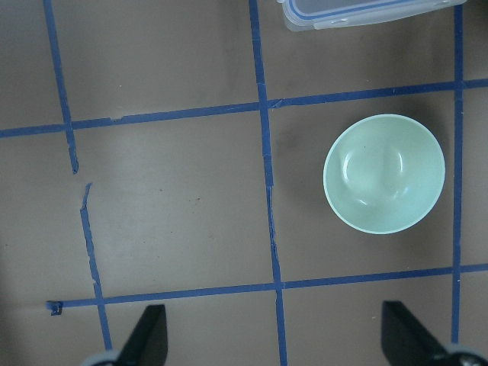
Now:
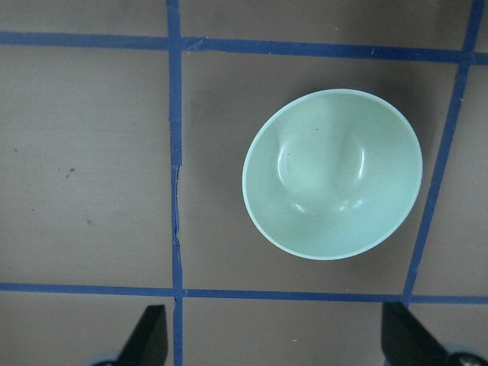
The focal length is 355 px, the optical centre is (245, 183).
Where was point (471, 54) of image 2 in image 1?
[462, 82]
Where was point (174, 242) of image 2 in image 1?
[272, 245]
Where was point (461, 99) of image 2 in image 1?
[462, 112]
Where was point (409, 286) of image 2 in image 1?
[456, 258]
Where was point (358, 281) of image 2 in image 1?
[415, 259]
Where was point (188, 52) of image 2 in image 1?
[272, 109]
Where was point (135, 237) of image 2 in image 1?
[244, 244]
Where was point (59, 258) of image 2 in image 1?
[189, 268]
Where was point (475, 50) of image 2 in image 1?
[464, 79]
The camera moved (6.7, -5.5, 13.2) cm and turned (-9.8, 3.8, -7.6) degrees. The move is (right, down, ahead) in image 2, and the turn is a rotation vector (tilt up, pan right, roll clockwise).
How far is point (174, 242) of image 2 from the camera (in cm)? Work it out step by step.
Same point in image 1: (272, 245)
Lens distortion: small
With the camera's turn undone = (272, 245) rotated by (9.8, -3.8, 7.6) degrees = (244, 185)
Shift in x = 244 - 174 = 70 px
Pixels from centre = 244 - 245 = -1 px
Depth = (focal length * move right - pixels from centre * move ahead) / shift = (355 * 6.7 - (-1) * 13.2) / 70 = (2378.5 - (-13.2)) / 70 = 2391.7 / 70 = 34.2 cm
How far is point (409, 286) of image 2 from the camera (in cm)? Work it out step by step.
Same point in image 1: (456, 258)
Lens distortion: small
With the camera's turn undone = (456, 258) rotated by (9.8, -3.8, 7.6) degrees = (413, 219)
Shift in y = 219 - 286 = -67 px
Pixels from centre = 219 - 183 = 36 px
Depth = (focal length * move down - pixels from centre * move ahead) / shift = (355 * (-5.5) - 36 * 13.2) / (-67) = (-1952.5 - 475.2) / (-67) = -2427.7 / (-67) = 36.2 cm
